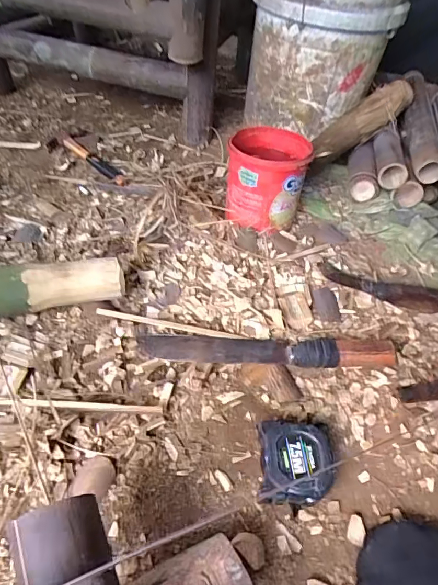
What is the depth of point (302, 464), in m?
0.434
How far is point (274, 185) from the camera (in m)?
0.675
